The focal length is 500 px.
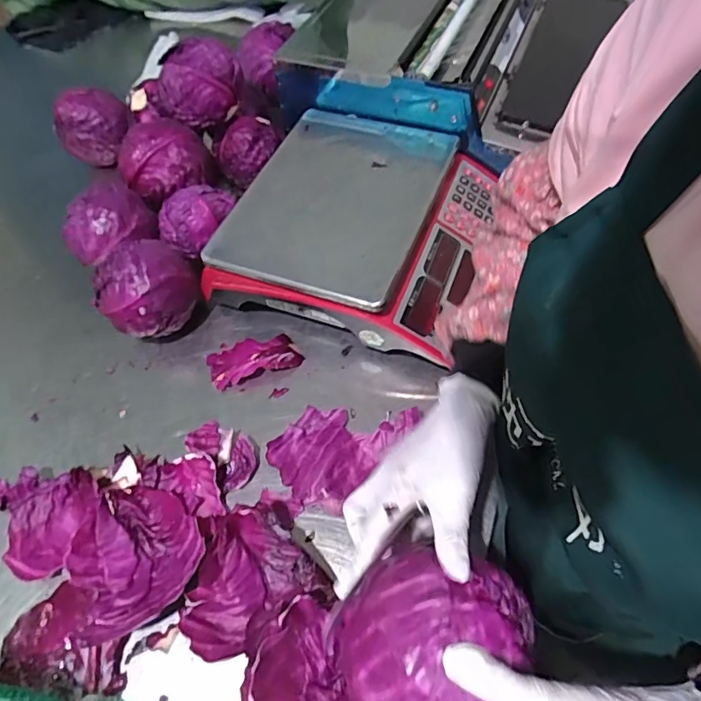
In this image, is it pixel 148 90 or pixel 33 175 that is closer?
pixel 148 90

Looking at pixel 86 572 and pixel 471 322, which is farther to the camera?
pixel 86 572

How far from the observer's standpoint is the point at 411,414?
0.518 m

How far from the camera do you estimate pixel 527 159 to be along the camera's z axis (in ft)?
1.379

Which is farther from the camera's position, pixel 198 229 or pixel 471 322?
pixel 198 229

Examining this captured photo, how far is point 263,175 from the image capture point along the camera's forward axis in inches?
23.95

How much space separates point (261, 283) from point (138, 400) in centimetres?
20.3

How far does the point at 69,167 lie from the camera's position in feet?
3.212

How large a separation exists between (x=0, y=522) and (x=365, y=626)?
1.317 feet

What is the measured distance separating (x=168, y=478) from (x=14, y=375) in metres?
0.268

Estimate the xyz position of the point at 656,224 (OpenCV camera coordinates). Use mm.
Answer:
(152, -62, 247)

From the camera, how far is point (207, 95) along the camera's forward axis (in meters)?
0.654

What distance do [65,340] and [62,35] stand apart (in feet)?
2.584

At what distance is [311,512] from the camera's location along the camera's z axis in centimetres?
49.4

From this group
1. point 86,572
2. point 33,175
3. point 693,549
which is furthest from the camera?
point 33,175

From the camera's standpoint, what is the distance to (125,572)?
0.449 meters

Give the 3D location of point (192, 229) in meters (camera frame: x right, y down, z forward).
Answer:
(-0.199, -0.153, 0.625)

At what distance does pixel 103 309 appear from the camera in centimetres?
56.3

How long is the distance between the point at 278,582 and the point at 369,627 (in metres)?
0.147

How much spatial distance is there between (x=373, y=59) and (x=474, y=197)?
22.7 cm

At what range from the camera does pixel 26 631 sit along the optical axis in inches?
16.93

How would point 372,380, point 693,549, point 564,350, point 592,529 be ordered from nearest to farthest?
point 693,549 → point 564,350 → point 592,529 → point 372,380

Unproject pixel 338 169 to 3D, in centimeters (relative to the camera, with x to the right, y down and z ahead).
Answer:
(-1.5, -22.2, 60.9)
